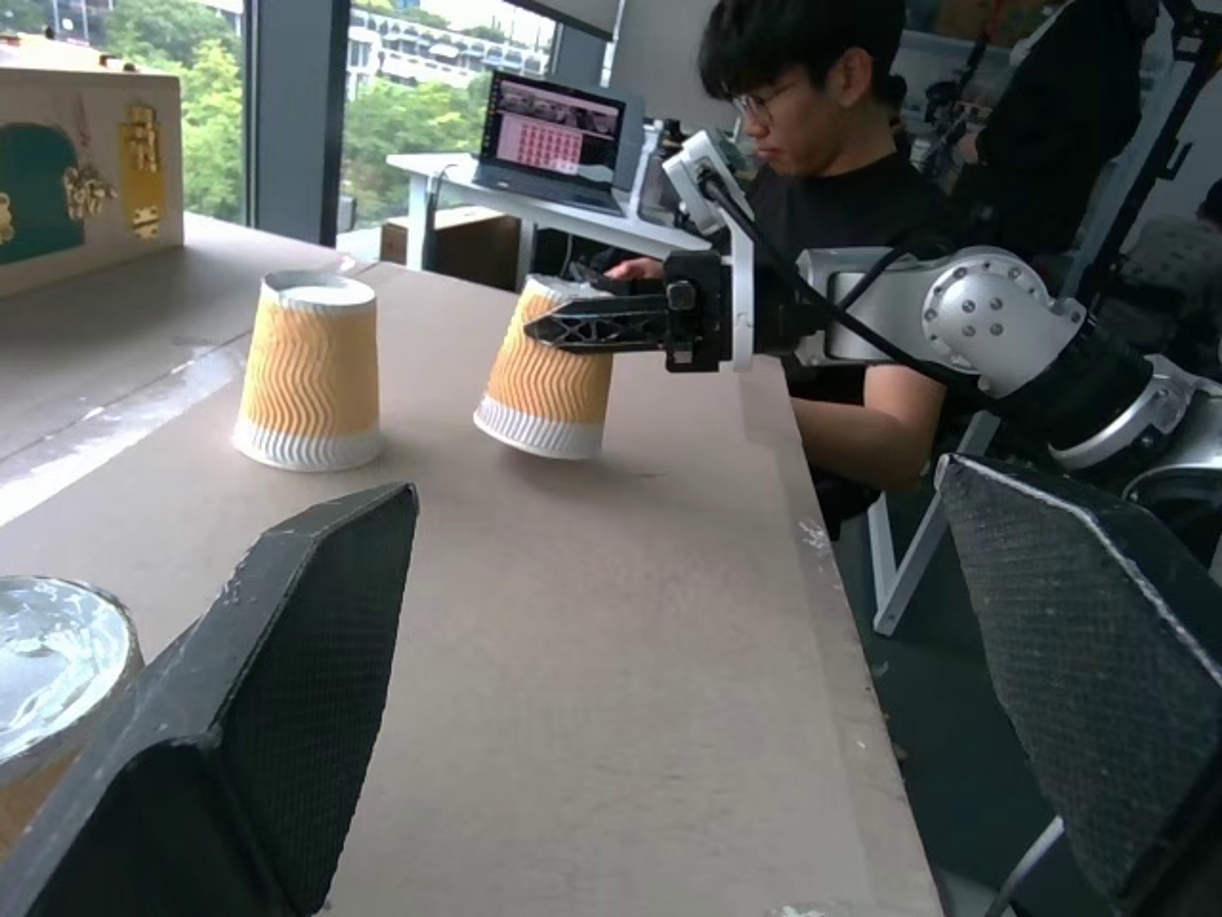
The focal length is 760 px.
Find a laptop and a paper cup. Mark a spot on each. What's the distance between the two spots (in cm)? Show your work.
Laptop: pixel (554, 134), depth: about 150.6 cm
Paper cup: pixel (308, 419), depth: about 36.3 cm
Difference in the image plane: about 63.6 cm
Depth difference = 150.6 - 36.3 = 114.3 cm
Total distance = sqrt(difference in the image plane^2 + depth difference^2) = sqrt(63.6^2 + 114.3^2) = 130.8 cm
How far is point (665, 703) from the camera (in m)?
0.286
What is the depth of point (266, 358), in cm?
35.4
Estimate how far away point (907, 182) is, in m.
0.895
